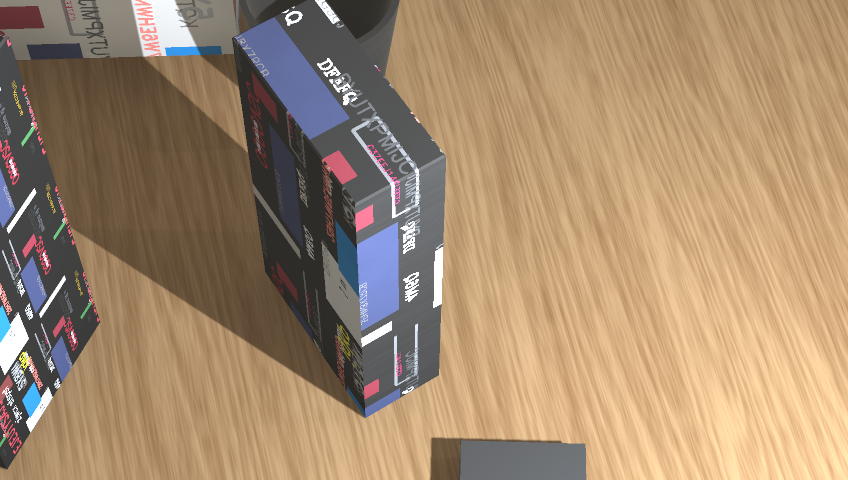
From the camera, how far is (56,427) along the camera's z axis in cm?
79.9

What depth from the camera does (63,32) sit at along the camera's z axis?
34.43 inches

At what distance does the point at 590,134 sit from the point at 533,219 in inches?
2.14

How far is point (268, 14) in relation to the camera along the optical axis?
0.85 metres

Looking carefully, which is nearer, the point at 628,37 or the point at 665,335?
the point at 665,335

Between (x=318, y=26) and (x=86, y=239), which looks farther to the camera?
(x=86, y=239)

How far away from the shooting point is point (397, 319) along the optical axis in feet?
2.43

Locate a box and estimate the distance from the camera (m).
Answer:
(345,201), 0.651 m

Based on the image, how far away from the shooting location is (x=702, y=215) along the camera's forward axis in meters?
0.85

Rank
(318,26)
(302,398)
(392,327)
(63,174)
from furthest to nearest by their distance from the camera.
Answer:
1. (63,174)
2. (302,398)
3. (392,327)
4. (318,26)

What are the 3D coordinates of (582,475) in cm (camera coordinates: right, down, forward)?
(6.6, 9.8, 77.1)

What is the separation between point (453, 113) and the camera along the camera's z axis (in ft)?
2.89

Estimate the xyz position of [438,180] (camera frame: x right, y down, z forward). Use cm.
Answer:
(0.5, -2.1, 66.5)

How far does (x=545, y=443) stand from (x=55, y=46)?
1.009 feet

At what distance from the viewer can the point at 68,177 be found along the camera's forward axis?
86.1 cm

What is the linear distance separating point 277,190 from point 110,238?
5.53 inches

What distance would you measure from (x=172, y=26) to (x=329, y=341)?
185mm

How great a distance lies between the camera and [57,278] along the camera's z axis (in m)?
0.76
